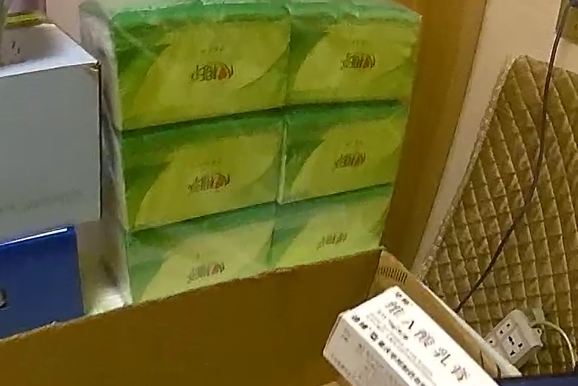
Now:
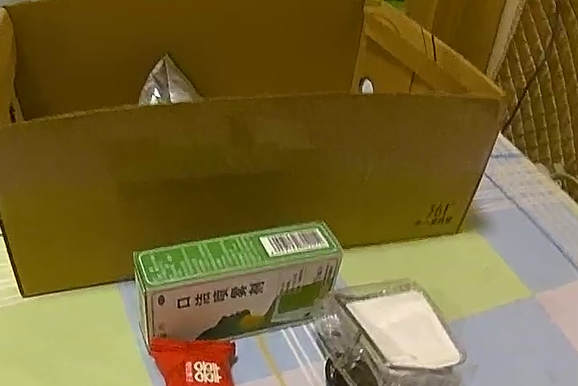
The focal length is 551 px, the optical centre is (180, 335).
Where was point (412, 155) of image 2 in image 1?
out of view
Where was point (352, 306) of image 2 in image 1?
out of view
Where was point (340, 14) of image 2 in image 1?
[340, 290]
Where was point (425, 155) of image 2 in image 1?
out of view
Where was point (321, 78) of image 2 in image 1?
[305, 370]
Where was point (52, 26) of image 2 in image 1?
out of view
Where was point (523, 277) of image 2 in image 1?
out of view
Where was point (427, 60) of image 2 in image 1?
out of view
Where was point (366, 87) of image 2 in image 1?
hidden
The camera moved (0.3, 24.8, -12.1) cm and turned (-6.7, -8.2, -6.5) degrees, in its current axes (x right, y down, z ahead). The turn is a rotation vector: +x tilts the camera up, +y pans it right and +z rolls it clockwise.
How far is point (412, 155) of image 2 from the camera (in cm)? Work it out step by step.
In image 1: out of view, so can't triangulate
Depth ~ 32.2 cm
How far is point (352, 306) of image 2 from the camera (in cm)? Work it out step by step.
In image 1: out of view, so can't triangulate
Depth ~ 29.6 cm
